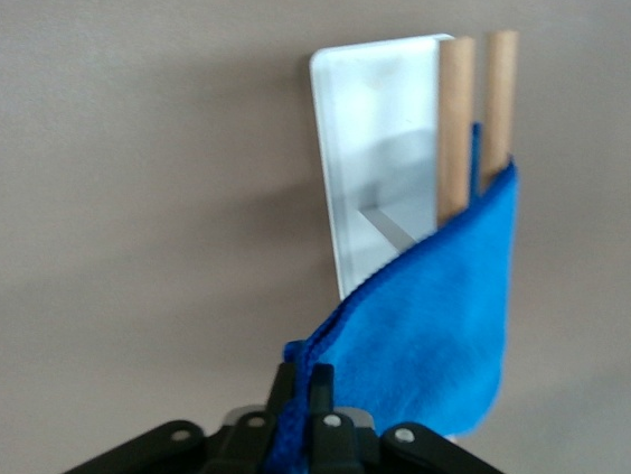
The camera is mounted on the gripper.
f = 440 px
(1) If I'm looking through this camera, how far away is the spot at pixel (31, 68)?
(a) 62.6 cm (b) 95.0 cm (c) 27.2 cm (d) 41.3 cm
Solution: (c) 27.2 cm
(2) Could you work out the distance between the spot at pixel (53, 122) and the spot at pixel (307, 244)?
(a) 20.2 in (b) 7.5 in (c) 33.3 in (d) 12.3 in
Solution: (b) 7.5 in
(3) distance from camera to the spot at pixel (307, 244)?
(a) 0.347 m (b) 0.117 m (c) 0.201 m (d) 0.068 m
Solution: (a) 0.347 m
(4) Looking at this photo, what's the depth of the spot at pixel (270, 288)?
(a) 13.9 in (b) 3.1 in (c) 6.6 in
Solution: (a) 13.9 in
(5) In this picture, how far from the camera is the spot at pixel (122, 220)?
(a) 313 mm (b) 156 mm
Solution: (a) 313 mm
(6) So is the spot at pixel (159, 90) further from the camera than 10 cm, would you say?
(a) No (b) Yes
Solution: (b) Yes
